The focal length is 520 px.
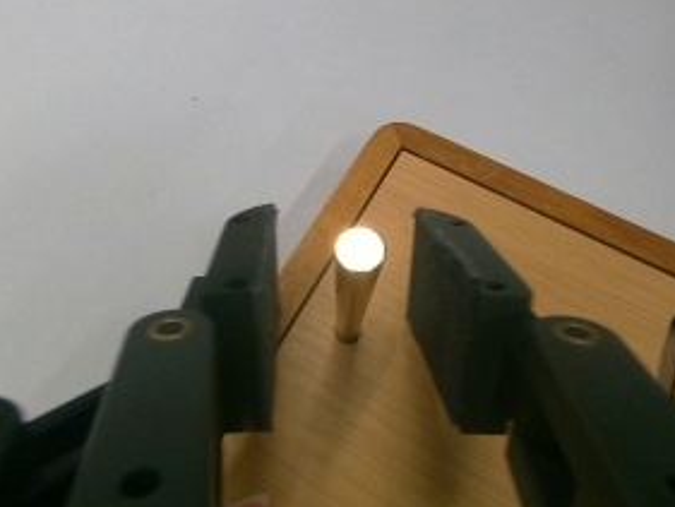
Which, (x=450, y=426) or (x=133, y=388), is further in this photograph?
(x=450, y=426)

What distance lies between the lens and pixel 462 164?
0.458 ft

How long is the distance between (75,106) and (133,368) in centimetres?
13.5

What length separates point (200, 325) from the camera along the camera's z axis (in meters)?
0.074

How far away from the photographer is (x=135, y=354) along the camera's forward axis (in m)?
0.067

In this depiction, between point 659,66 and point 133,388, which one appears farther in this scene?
point 659,66

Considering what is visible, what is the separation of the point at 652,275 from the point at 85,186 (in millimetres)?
156

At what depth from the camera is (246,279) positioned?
0.081 meters

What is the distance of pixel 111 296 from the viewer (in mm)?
138

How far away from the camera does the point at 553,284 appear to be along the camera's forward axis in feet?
0.412

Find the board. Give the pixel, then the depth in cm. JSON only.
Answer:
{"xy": [580, 279], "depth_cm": 12.7}

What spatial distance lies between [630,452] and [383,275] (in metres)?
0.075

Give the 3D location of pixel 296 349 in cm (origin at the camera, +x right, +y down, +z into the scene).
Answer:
(-0.9, 2.1, 11.2)

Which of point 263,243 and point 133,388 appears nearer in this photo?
point 133,388

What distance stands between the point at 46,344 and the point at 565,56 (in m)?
0.195

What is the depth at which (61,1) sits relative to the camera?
0.190 metres

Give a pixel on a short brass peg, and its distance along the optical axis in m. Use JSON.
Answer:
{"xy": [354, 284], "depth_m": 0.079}

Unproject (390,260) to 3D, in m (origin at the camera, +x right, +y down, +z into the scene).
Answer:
(0.012, 0.002, 0.126)

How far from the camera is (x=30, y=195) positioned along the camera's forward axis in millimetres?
150
